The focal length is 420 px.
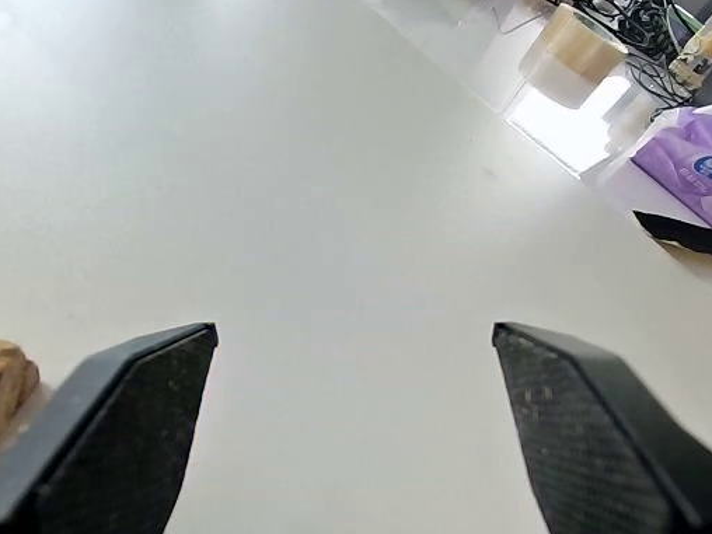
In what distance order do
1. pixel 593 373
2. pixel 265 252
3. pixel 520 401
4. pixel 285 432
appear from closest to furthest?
pixel 593 373 < pixel 520 401 < pixel 285 432 < pixel 265 252

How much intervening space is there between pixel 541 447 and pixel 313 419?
0.259 ft

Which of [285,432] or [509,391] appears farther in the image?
[285,432]

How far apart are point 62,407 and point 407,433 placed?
4.36 inches

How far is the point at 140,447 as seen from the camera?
0.068 metres

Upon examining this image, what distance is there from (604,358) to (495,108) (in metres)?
0.354

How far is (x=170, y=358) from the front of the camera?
3.14 inches

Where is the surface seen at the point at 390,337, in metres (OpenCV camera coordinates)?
(0.014, 0.029, 0.171)

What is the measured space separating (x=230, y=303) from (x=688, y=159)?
465mm

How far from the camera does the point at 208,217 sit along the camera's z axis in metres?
0.172

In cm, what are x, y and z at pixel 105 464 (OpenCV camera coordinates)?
(-3.6, 2.8, 6.0)

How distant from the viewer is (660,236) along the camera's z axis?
13.98 inches

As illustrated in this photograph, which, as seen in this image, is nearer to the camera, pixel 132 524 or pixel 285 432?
pixel 132 524

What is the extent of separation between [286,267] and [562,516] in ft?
0.426

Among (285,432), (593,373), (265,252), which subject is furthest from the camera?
(265,252)

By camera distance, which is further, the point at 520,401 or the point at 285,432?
the point at 285,432

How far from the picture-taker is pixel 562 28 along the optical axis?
1.899 feet

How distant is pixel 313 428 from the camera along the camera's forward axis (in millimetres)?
134

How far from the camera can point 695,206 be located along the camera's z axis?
42.5cm

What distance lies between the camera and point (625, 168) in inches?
17.03

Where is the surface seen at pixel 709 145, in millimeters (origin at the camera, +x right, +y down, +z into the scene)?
(333, -114, 402)

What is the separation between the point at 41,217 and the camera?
0.144 meters
